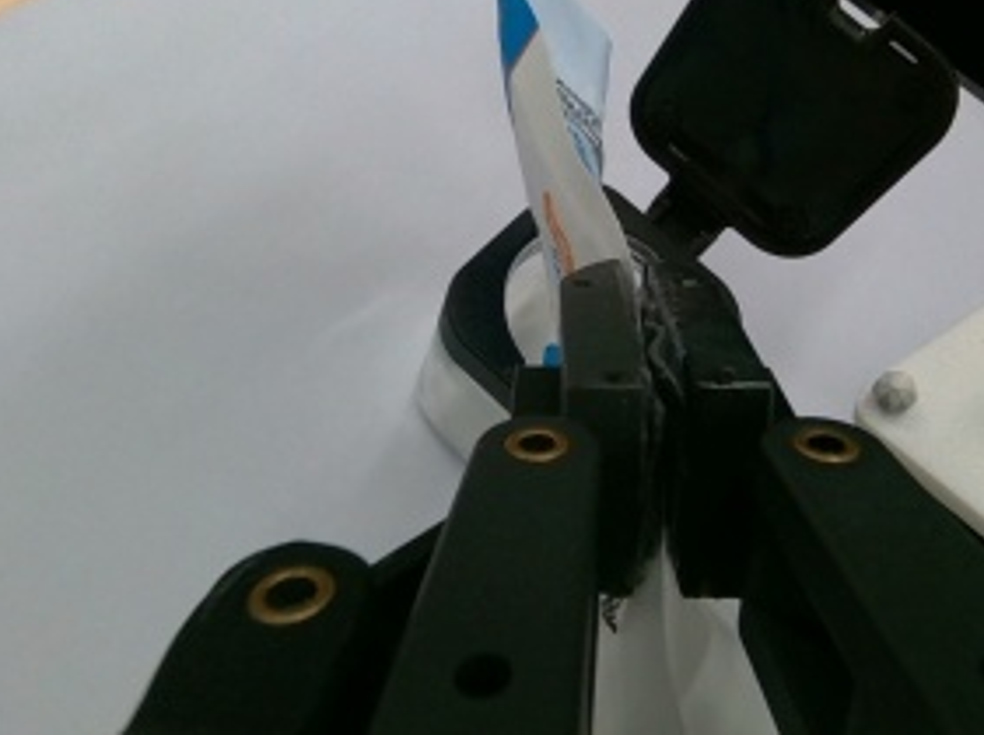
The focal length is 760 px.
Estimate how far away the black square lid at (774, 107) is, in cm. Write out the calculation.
True size ≈ 7.1 cm
Edges: (676, 29), (880, 190)
Size in the image = √((880 − 676)² + (190 − 29)²) = 260 px
Distance from the camera = focal length × true size / size in the image = 760 × 7.1 / 260 = 20.8 cm
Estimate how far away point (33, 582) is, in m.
0.221
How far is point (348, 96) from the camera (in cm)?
32.4
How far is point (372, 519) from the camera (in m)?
0.255
